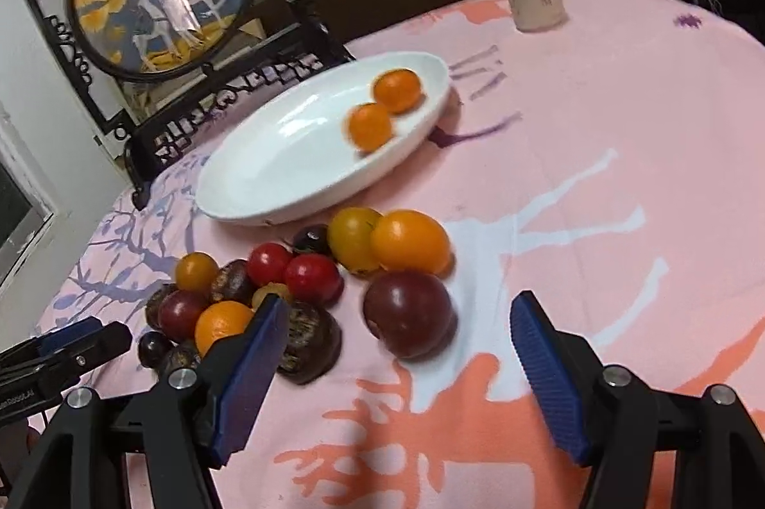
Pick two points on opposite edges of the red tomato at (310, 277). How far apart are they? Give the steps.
Actual size ≈ 3.3 cm
Edge pixels: (285, 271), (343, 285)
Apparent size = √((343 − 285)² + (285 − 271)²) = 60 px
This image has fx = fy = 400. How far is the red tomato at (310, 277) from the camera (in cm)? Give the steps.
Depth = focal length × actual size ÷ apparent size = 400 × 3.3 ÷ 60 = 22.0 cm
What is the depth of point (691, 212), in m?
0.156
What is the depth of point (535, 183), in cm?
22.1
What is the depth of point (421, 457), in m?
0.128
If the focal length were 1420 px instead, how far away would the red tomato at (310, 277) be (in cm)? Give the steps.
Depth = focal length × actual size ÷ apparent size = 1420 × 3.3 ÷ 60 = 78.1 cm
